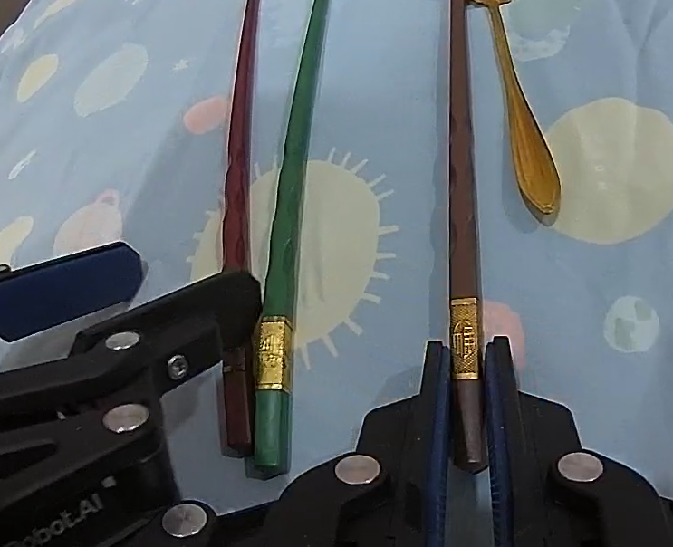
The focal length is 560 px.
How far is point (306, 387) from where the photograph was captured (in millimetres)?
142

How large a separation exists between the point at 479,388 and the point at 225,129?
133 mm

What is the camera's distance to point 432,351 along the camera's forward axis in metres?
0.119

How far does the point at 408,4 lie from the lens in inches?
7.79

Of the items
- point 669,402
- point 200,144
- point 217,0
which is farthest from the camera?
point 217,0

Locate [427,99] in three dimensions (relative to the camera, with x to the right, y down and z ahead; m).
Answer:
(0.028, -0.055, 0.171)

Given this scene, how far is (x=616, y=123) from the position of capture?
14.0cm

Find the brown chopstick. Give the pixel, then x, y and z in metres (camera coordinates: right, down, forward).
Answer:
[463, 158], at (0.035, -0.032, 0.153)

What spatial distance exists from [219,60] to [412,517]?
8.03 inches

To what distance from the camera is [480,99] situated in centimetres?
16.3

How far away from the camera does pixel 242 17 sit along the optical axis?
0.236 meters

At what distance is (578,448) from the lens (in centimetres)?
8.4

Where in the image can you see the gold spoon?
[513,67]

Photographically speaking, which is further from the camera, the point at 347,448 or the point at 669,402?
the point at 347,448

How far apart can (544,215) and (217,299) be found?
86 millimetres

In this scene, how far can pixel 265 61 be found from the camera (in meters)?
0.212

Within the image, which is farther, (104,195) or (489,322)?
(104,195)

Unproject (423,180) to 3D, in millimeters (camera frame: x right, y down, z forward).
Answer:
(24, -26, 157)

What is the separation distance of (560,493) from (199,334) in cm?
8.2
